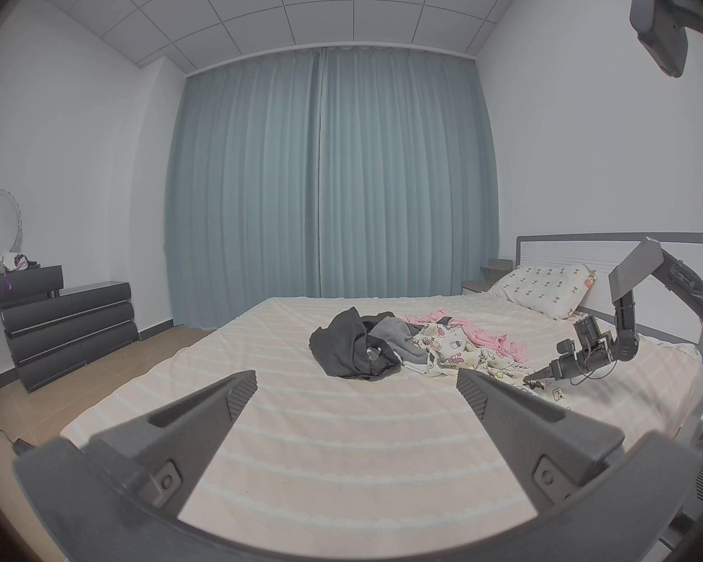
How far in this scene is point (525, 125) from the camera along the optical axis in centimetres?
112.1

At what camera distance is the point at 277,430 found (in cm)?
37.3

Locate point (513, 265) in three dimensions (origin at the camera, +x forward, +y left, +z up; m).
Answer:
(1.545, -1.379, 0.116)

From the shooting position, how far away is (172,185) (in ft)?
5.553

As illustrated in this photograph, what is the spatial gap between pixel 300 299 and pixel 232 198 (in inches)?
45.57

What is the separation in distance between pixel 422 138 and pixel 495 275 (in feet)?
4.577

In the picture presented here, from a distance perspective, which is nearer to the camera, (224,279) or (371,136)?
(371,136)

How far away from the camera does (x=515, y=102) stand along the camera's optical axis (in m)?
1.134

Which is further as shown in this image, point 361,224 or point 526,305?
point 361,224

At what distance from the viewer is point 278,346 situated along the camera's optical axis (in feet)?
2.532

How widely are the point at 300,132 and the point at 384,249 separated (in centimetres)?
130.0

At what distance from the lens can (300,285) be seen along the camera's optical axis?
183.6 centimetres

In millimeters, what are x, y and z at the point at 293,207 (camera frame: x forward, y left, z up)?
(1734, 501, 627)

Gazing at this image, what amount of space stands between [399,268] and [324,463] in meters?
1.632

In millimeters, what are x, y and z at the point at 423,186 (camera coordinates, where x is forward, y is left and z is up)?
(1694, -626, 811)

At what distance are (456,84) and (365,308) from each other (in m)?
2.356

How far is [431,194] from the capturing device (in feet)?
5.597

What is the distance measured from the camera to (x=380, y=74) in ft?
4.982

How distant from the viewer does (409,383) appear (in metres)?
0.528

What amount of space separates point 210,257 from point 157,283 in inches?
26.79

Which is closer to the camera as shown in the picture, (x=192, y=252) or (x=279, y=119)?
(x=279, y=119)
